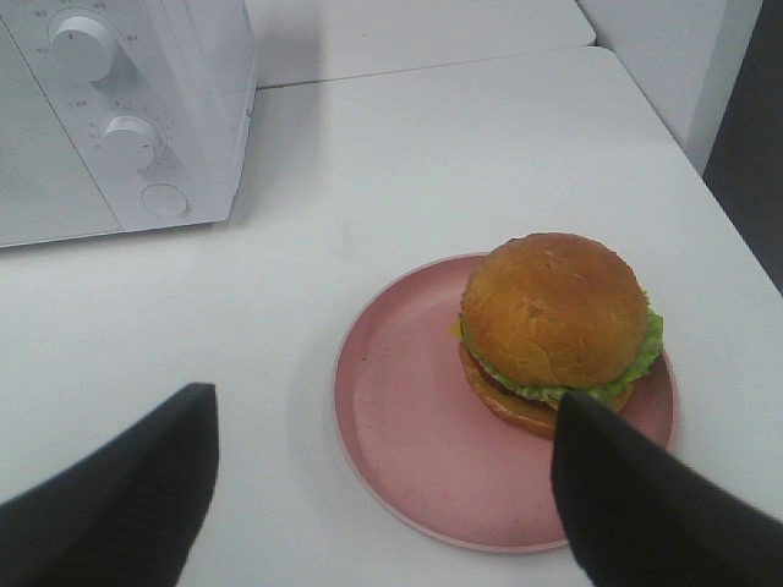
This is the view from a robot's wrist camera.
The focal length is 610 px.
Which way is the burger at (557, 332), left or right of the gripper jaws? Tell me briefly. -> Right, I think.
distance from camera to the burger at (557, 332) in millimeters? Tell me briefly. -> That's 321 millimetres.
